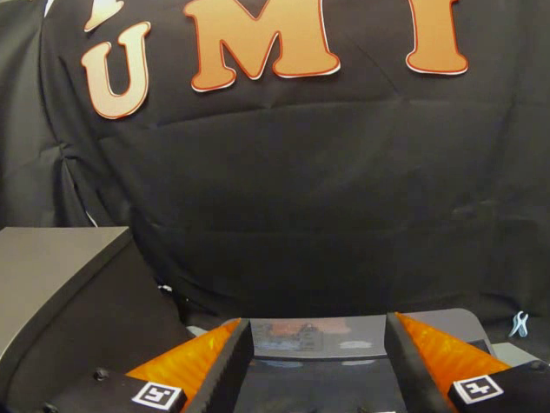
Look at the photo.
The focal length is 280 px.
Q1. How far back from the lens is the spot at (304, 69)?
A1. 63.2 centimeters

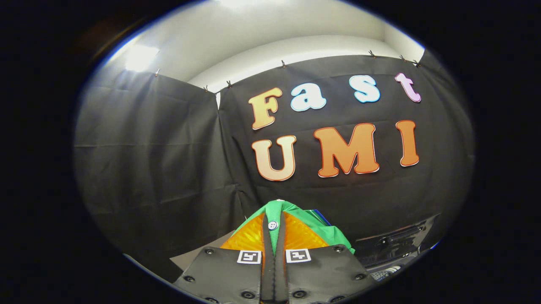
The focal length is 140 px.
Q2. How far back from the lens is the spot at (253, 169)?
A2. 110.2 centimeters

